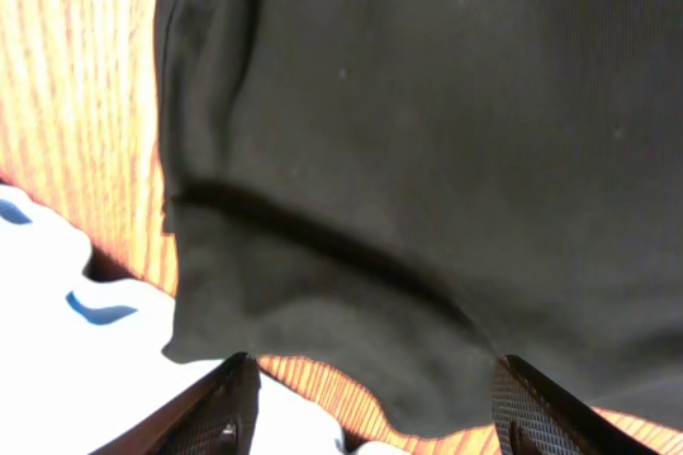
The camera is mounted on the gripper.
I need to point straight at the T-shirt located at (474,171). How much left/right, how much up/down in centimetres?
Right: 3.7 centimeters, up: 2.6 centimeters
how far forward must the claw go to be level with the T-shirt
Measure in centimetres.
Roughly 7.5 centimeters
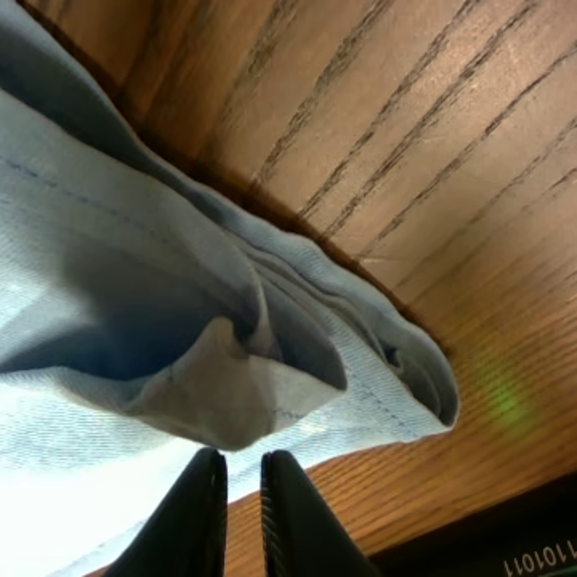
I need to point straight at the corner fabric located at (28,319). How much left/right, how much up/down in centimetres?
Left: 4.6 centimeters, up: 1.8 centimeters
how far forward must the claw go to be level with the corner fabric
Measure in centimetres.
Roughly 2.7 centimeters
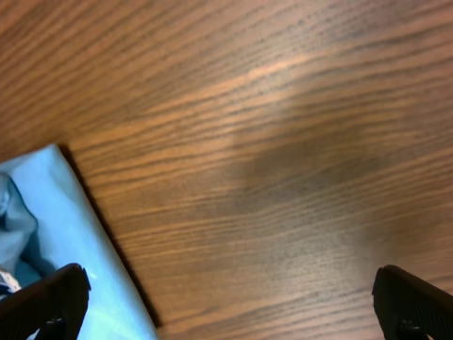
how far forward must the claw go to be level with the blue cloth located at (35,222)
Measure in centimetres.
Roughly 12.7 centimeters
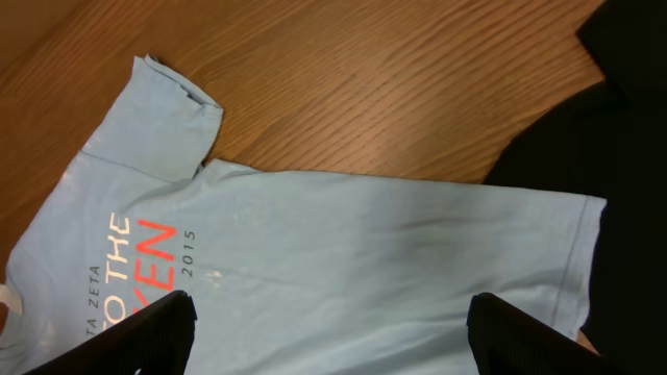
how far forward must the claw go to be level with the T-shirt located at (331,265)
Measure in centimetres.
Roughly 24.2 centimeters
